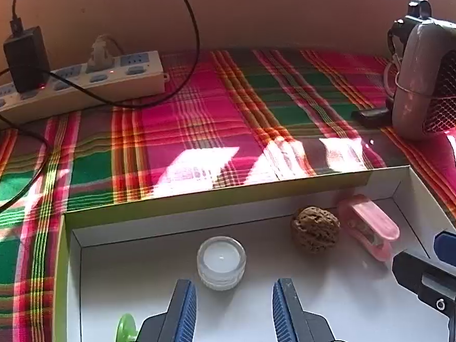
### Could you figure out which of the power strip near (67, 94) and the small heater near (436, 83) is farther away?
The power strip is deeper.

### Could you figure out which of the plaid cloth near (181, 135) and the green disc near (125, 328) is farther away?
The plaid cloth is deeper.

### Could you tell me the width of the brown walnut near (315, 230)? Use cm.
I'd estimate 2.9 cm.

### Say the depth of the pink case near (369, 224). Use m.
0.188 m, roughly.

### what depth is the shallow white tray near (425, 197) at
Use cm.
Maybe 20.0 cm.

